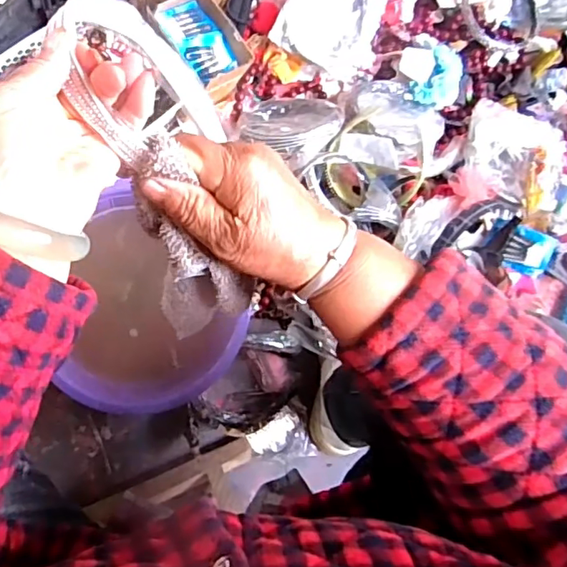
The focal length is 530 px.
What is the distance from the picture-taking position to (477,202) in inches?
30.85

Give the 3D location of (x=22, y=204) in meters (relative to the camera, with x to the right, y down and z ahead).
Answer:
(-0.118, -0.036, 0.221)

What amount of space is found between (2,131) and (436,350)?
23.6cm

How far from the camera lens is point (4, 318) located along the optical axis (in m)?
0.213

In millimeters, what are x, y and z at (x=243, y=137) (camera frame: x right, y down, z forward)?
(-61, -205, 724)

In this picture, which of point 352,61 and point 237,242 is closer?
point 237,242

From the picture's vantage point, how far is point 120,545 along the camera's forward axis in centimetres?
28.5

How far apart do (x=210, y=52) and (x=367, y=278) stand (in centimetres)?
53.8

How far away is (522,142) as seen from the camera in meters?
0.863

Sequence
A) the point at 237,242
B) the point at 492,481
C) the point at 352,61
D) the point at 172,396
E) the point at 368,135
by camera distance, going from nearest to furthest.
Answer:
the point at 237,242 → the point at 492,481 → the point at 172,396 → the point at 368,135 → the point at 352,61

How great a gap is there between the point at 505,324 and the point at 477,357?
2.8 cm

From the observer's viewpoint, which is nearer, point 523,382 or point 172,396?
point 523,382

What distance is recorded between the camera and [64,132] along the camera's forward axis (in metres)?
0.257

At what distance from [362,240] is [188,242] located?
0.318 ft

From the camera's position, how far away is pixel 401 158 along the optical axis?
79.2 centimetres

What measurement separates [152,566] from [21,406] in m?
0.101

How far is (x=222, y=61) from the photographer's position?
2.356ft

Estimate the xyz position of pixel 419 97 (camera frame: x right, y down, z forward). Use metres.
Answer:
(0.198, -0.289, 0.845)

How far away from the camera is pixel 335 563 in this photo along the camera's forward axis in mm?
273

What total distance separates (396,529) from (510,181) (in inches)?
26.10

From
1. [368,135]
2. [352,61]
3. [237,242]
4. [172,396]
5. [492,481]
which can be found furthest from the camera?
[352,61]

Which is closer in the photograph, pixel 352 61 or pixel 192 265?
pixel 192 265

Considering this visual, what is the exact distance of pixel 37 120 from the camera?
235 millimetres
